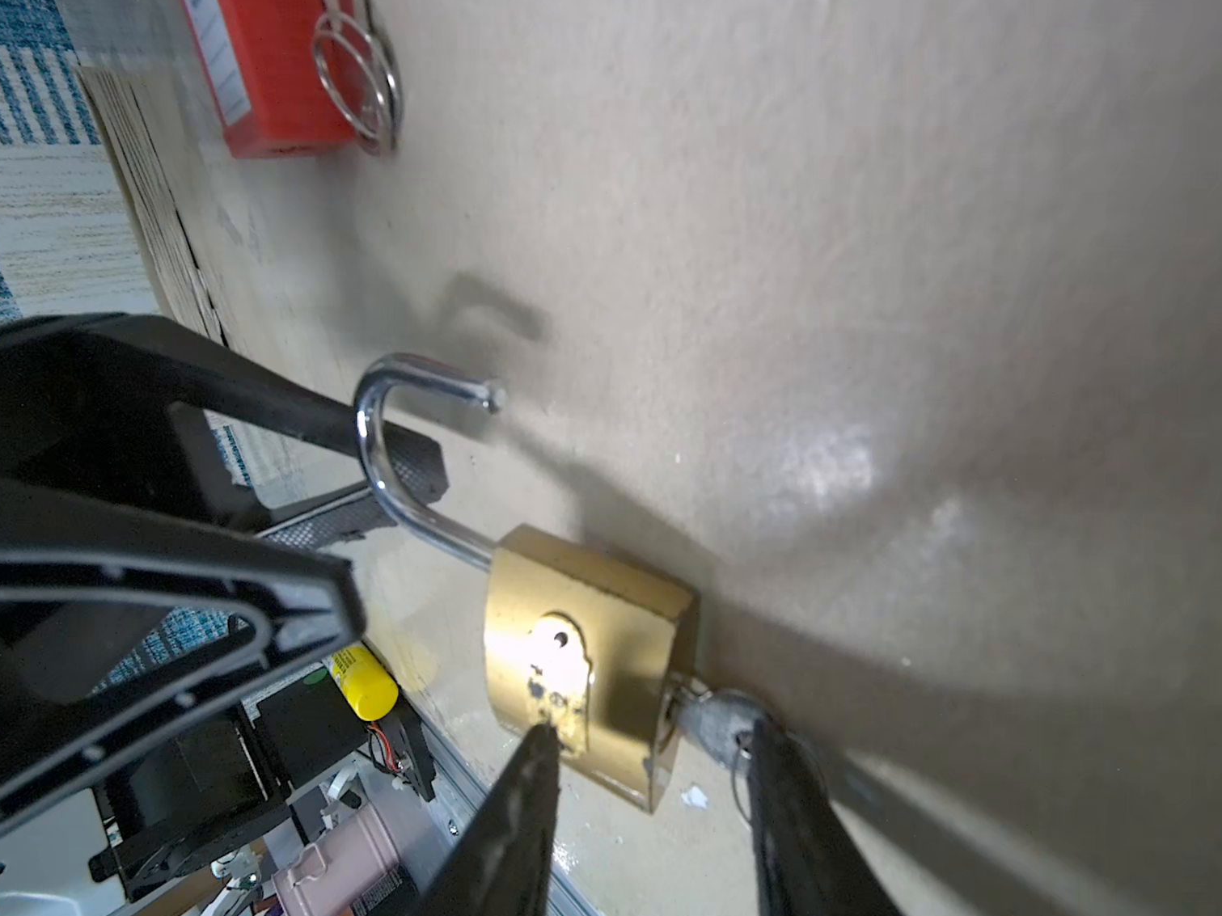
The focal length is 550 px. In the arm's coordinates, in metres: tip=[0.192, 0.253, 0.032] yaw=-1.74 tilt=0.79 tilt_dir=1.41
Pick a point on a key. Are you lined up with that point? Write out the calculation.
Key: at (708, 715)
Spot straight below the gripper: (669, 741)
Gap right in the picture ≈ 0.003 m
Gap up in the picture ≈ 0.004 m
Picture right, in the arm's axes = (cos(yaw), sin(yaw)) = (cos(-1.74), sin(-1.74)) = (-0.168, -0.986)
Picture up, in the arm's axes = (-sin(yaw), cos(yaw)) = (0.986, -0.168)
Move = gap right × picture right + gap up × picture up = 0.003 × (-0.168, -0.986) + 0.004 × (0.986, -0.168) = (0.003, -0.004) m
Target = tip + move = (0.192, 0.253) + (0.003, -0.004) = (0.195, 0.249) m
Length of the move = √(0.003² + (-0.004)²) = 0.005 m
Lined up (within 0.02 m)? 0.005 < 0.02, so yes
